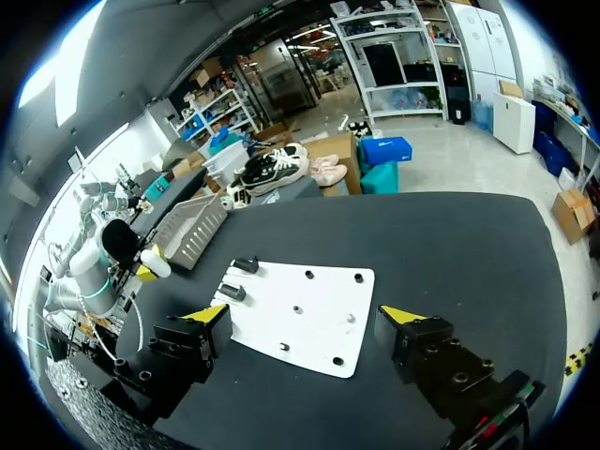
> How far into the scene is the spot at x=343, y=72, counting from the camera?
397.6 cm.
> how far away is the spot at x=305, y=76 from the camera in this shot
379.4 cm.
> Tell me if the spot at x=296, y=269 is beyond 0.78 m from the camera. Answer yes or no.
No.
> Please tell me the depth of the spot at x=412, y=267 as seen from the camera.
25.9 cm.
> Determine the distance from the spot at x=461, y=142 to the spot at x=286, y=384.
255.6 cm.
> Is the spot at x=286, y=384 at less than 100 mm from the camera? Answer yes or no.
No.
